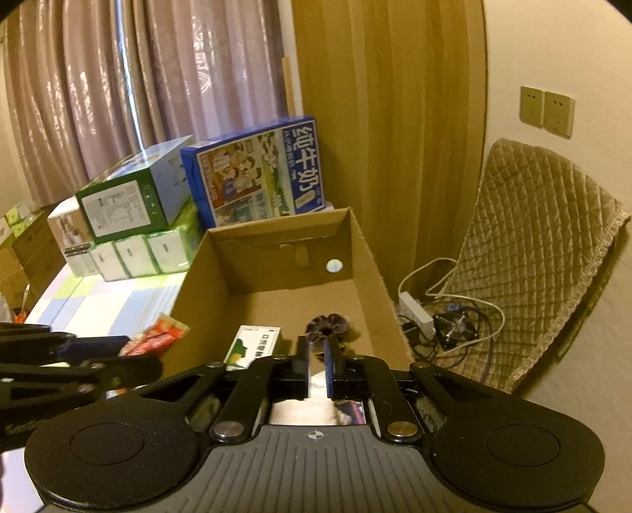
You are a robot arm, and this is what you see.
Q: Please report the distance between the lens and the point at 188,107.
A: 122.7 centimetres.
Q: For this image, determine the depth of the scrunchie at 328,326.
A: 36.9 centimetres.
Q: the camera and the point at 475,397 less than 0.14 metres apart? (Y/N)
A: Y.
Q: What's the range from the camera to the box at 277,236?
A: 42.1 centimetres.
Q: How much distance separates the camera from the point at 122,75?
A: 101.3 centimetres.
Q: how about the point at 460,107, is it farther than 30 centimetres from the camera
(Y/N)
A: Y.
